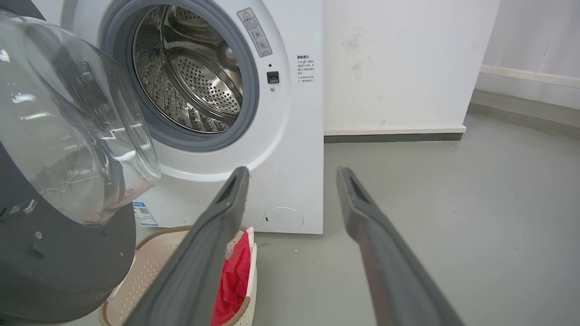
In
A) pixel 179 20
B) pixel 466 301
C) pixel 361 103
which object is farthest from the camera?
pixel 361 103

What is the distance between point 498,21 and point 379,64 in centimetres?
83.2

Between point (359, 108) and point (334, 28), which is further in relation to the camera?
point (359, 108)

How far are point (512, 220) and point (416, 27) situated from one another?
29.48 inches

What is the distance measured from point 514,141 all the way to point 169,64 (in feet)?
5.073

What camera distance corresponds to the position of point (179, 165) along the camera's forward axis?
595mm

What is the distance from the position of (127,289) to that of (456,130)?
1.342 m

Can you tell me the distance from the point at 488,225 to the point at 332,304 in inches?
21.55

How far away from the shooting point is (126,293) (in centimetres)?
48.1

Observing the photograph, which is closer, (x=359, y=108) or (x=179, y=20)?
(x=179, y=20)

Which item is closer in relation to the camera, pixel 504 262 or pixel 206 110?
pixel 504 262

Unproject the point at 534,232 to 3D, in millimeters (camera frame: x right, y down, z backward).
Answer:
(737, 211, -625)

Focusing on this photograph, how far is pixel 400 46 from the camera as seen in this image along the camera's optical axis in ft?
2.880

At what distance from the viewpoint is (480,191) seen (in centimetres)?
78.2

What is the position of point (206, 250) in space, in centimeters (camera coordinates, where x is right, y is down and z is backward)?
(-2.6, 2.8, -7.1)

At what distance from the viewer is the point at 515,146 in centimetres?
97.6

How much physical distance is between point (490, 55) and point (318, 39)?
56.47 inches

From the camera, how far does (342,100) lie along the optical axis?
1025 mm

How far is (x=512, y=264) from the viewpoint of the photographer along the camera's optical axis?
0.561m

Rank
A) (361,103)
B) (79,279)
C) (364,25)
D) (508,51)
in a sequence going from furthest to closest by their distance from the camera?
(508,51) → (361,103) → (364,25) → (79,279)

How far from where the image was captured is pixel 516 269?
0.547 metres

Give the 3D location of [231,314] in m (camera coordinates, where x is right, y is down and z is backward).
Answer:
(-0.120, 0.330, -0.475)

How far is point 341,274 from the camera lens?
0.596 m
